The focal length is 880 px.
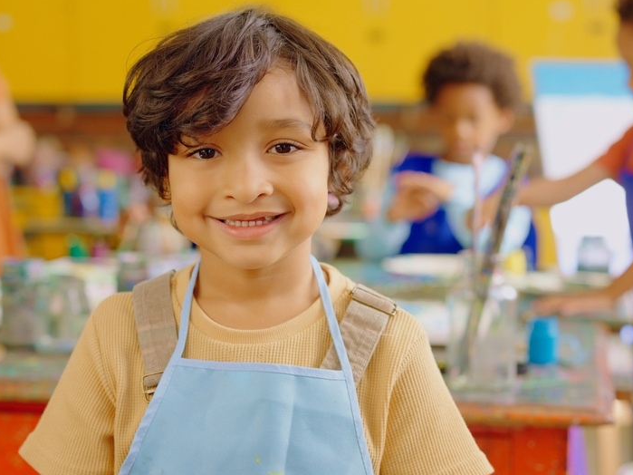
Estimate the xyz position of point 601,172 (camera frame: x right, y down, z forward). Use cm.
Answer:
(71, -16, 221)

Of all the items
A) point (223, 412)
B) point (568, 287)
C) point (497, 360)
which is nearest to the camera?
point (223, 412)

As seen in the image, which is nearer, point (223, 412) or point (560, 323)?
point (223, 412)

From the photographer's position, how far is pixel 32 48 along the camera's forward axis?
5491 millimetres

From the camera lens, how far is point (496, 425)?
1217 millimetres

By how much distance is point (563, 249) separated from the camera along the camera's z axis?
471cm

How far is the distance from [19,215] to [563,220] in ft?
9.78

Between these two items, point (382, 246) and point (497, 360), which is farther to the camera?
point (382, 246)

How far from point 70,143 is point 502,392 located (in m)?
4.75

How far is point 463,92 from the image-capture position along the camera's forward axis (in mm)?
2652

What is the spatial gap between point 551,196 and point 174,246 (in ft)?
3.25

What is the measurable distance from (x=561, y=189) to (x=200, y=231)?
153 cm

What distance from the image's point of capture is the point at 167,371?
898 millimetres

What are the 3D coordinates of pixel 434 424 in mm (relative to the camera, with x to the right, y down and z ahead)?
(122, 194, 917)

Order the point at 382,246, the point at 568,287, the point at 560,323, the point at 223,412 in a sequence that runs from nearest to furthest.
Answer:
the point at 223,412 → the point at 560,323 → the point at 568,287 → the point at 382,246

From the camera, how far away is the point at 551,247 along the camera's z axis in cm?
475

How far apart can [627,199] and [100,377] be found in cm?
163

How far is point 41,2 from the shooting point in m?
5.43

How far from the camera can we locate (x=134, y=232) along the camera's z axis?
2.42m

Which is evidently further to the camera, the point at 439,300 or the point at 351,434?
the point at 439,300

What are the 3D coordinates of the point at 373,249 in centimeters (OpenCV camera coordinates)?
(17, 4, 258)

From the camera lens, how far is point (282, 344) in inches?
36.1

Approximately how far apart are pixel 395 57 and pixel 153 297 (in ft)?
14.1
